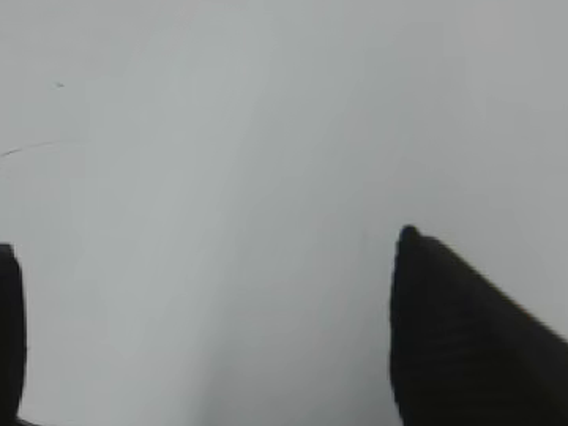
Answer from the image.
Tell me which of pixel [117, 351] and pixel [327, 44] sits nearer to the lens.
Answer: Pixel [117, 351].
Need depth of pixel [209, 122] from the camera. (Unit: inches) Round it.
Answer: ~15 inches.
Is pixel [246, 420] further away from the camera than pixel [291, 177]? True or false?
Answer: False.
